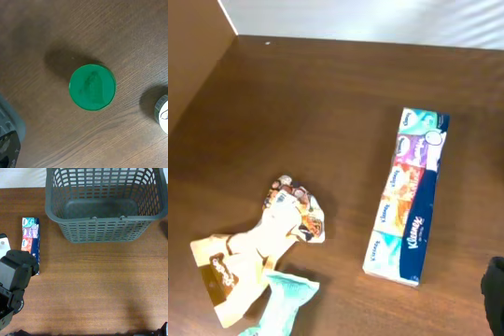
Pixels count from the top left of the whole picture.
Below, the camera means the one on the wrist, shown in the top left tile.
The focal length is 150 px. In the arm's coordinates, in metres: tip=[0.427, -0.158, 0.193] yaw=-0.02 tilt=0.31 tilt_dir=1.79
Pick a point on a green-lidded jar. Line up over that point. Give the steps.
Green-lidded jar: at (92, 87)
Spot straight below the gripper: (105, 97)
Offset right in the image ≈ -0.018 m
Offset up in the image ≈ 0.015 m
Image right, in the arm's axes = (cos(yaw), sin(yaw)) = (cos(-0.02), sin(-0.02)) = (1.000, -0.020)
Image up, in the arm's axes = (-sin(yaw), cos(yaw)) = (0.020, 1.000)
Move = offset right × image right + offset up × image up = -0.018 × (1.000, -0.020) + 0.015 × (0.020, 1.000) = (-0.018, 0.015) m
Target = tip + move = (0.427, -0.158) + (-0.018, 0.015) = (0.409, -0.143) m
Distance to move = √((-0.018)² + 0.015²) = 0.023 m
Lined up to begin with (within 0.02 m)? 0.023 ≥ 0.02, so no
